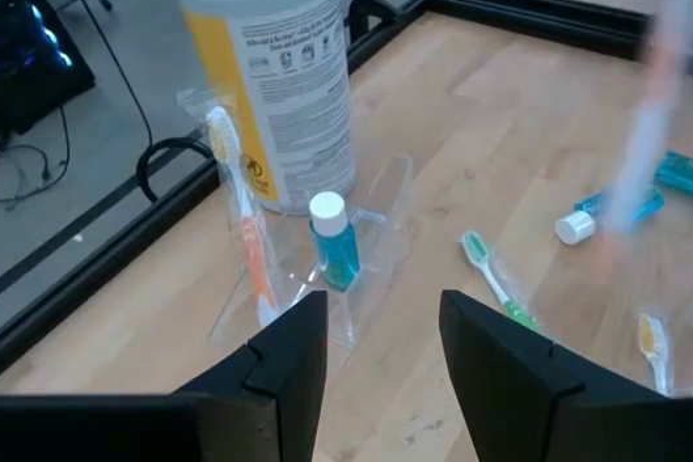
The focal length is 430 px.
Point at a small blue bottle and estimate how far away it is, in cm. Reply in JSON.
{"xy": [332, 228], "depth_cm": 27.6}
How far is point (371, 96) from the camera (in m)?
0.49
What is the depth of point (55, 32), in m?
1.96
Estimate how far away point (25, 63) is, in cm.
190.9
